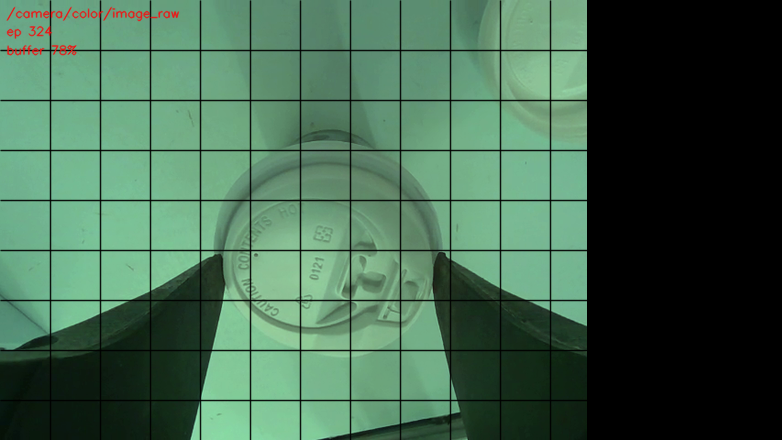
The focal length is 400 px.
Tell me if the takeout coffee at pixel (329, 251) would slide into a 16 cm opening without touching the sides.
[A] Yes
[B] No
A
